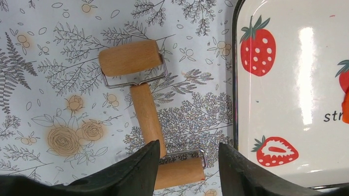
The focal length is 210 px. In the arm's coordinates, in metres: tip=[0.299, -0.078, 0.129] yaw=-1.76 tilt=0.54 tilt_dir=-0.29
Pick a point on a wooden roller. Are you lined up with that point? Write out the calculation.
Wooden roller: at (148, 119)
Spot straight below the gripper: (182, 104)
Offset right in the image ≈ -0.039 m
Offset up in the image ≈ -0.010 m
Image right, in the arm's axes = (cos(yaw), sin(yaw)) = (cos(-1.76), sin(-1.76)) = (-0.188, -0.982)
Image up, in the arm's axes = (-sin(yaw), cos(yaw)) = (0.982, -0.188)
Move = offset right * image right + offset up * image up = -0.039 * (-0.188, -0.982) + (-0.010) * (0.982, -0.188) = (-0.002, 0.040) m
New position = tip + move = (0.299, -0.078) + (-0.002, 0.040) = (0.297, -0.038) m
Length of the move = sqrt((-0.002)^2 + 0.040^2) = 0.040 m
Lined up (within 0.02 m)? 0.040 >= 0.02, so no
